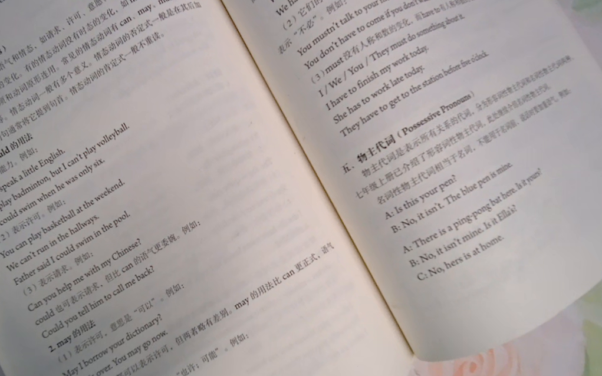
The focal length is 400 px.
**What is the distance between the camera and the spot at (252, 245)?**
Maybe 18.9cm.

**Checking: how far is the spot at (28, 254) from my camera right now?**
Looks like 16.5cm.

**What's the distance from my viewpoint to the spot at (184, 150)?**
Roughly 19.0cm from the viewpoint.

**What depth would a depth sensor at the camera report for the spot at (519, 170)?**
20.4cm or so.

**What depth would a depth sensor at the camera report for the spot at (408, 148)?**
Somewhere near 19.3cm.

